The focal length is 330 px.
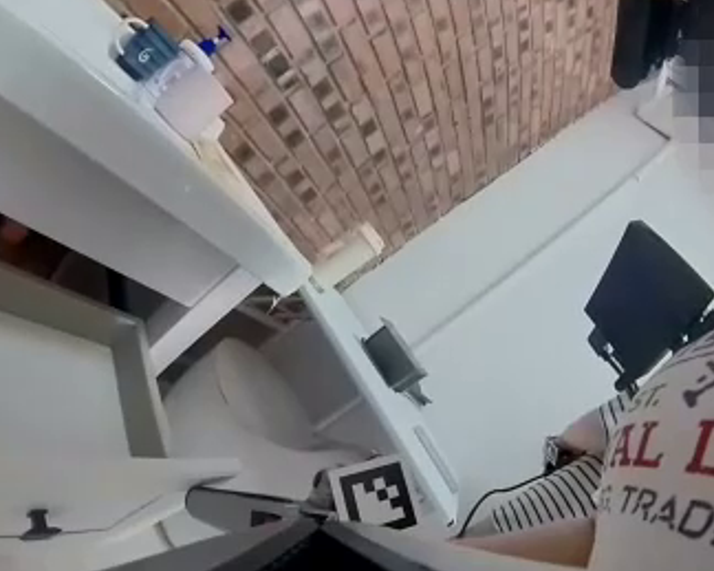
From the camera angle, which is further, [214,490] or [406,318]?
[406,318]

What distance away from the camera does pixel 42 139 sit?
7.35 inches

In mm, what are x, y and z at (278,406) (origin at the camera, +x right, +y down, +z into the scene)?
(-236, 367, 942)

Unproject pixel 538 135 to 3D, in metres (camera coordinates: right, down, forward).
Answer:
(0.879, -0.745, 1.529)

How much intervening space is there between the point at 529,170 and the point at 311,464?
1.61 meters

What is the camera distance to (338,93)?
0.88m

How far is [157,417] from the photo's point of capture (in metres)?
0.32

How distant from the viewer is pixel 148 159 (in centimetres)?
21.9

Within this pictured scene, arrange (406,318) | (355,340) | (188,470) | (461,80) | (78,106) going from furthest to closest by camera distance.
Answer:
1. (406,318)
2. (461,80)
3. (355,340)
4. (188,470)
5. (78,106)

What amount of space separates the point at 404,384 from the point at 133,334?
638 mm

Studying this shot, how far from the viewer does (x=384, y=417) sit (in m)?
0.54

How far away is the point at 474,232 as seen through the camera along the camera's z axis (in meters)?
1.49

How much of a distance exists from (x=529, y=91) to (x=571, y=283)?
79.4 centimetres

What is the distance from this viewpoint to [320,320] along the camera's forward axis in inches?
26.87

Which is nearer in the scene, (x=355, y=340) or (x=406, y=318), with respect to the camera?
(x=355, y=340)

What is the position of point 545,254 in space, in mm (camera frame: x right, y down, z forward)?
(790, -149, 1352)

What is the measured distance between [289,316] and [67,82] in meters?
1.13

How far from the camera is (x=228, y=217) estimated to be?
296 mm

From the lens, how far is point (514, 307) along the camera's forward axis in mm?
1294

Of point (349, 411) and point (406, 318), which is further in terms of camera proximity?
point (406, 318)

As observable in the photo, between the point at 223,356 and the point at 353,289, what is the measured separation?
2.459 ft

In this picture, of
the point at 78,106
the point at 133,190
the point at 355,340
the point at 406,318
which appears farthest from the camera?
the point at 406,318

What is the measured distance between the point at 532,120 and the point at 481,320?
3.090 ft
